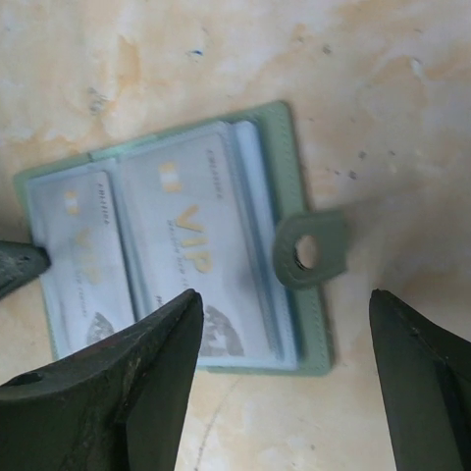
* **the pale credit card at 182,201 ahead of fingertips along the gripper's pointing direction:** 1.5 in
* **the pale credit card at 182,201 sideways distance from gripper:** 1.6 in left
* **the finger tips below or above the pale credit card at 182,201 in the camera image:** below
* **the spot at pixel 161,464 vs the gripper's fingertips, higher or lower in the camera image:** lower
